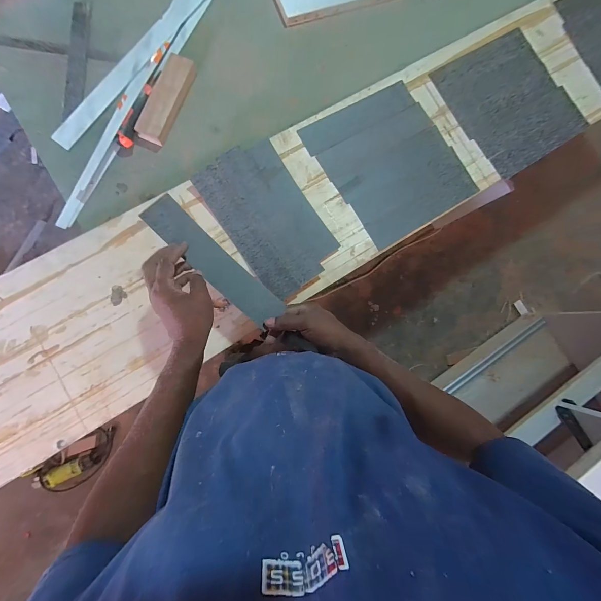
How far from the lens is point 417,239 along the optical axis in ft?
4.88

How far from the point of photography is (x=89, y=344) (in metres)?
0.51

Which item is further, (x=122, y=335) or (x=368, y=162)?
(x=368, y=162)

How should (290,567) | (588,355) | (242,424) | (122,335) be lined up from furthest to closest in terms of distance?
(588,355) > (122,335) > (242,424) > (290,567)

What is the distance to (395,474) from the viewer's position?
0.22 metres

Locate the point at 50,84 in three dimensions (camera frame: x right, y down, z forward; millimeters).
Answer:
(-482, -417, 544)

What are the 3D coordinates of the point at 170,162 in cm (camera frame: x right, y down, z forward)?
(-25.7, -27.4, 56.4)

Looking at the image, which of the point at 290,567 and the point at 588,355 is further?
the point at 588,355

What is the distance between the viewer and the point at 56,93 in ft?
1.79

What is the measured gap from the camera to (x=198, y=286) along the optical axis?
1.364 ft

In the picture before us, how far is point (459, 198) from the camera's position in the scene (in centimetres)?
61.2

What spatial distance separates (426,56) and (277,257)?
56.9 cm

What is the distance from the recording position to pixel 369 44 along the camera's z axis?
0.64 meters

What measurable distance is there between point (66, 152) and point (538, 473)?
842 mm

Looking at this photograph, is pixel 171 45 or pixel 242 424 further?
pixel 171 45

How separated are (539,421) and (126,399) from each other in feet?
3.68

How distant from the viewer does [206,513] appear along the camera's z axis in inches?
7.91

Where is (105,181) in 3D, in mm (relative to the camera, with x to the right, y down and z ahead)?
(-373, -228, 546)

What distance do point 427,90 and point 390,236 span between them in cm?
33.5

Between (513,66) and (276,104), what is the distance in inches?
21.18

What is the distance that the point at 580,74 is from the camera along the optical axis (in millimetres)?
680

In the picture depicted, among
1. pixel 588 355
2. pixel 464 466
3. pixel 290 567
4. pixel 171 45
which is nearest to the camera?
pixel 290 567

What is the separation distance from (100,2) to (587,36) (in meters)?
1.10
